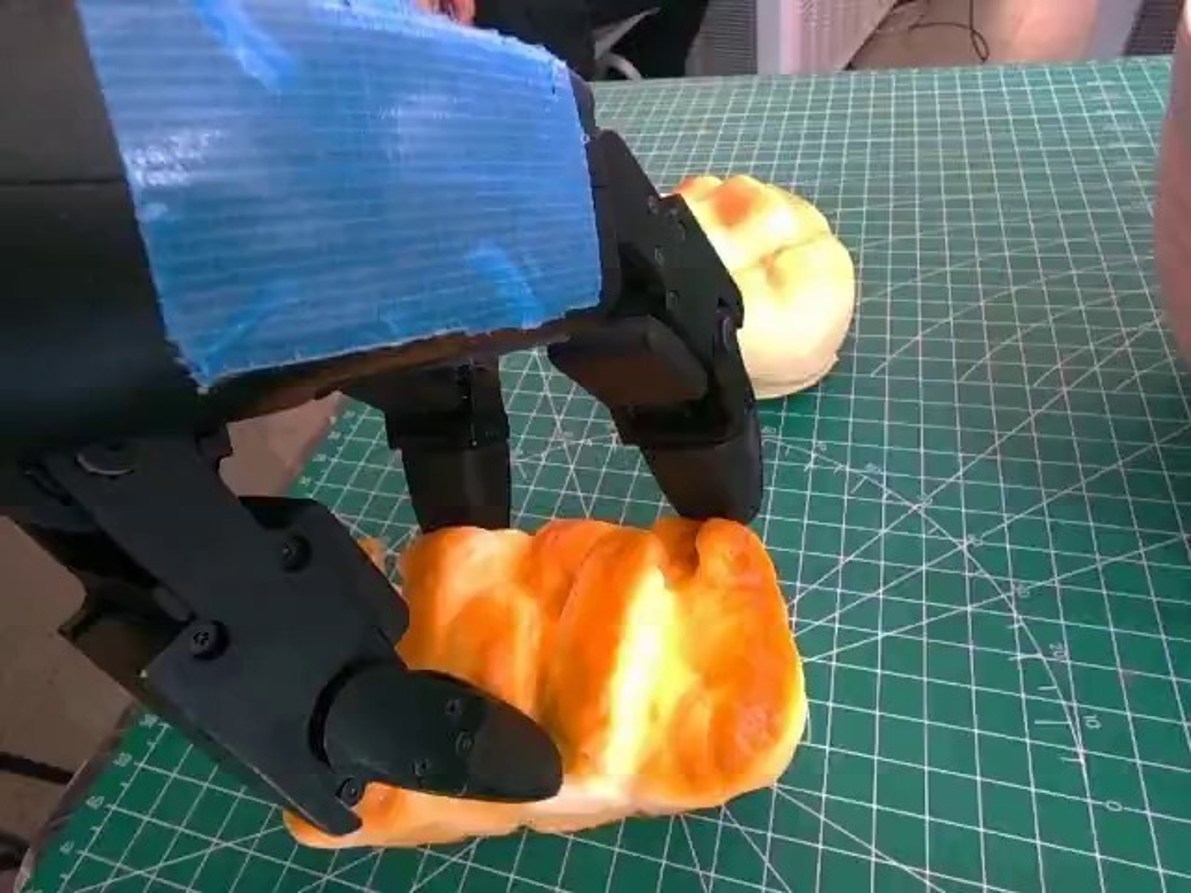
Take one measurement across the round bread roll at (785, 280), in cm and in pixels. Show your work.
Real span ≈ 6.4 cm
Endpoints: (745, 178), (823, 375)
Apparent span = √((823 − 745)² + (375 − 178)²) = 212 px
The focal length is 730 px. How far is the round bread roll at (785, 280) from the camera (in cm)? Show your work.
Distance = focal length × real span / apparent span = 730 × 6.4 / 212 = 22.0 cm
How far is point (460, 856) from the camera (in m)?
0.148
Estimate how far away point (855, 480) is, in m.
0.197
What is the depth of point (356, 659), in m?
0.085
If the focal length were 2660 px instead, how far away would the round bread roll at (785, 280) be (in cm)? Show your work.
Distance = focal length × real span / apparent span = 2660 × 6.4 / 212 = 80.3 cm
